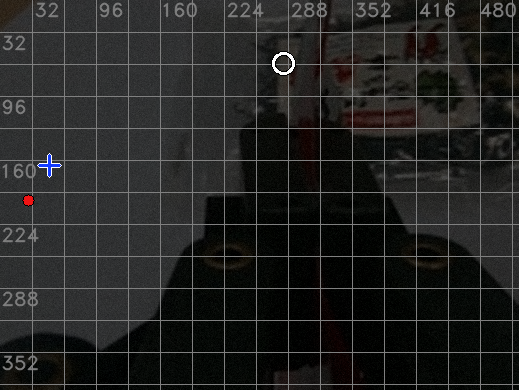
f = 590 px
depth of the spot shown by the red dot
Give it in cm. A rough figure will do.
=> 39 cm
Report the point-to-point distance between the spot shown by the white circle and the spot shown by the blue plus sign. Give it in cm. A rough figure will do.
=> 18 cm
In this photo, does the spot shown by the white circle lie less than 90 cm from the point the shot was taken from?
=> yes
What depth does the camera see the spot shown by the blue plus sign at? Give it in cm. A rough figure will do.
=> 40 cm
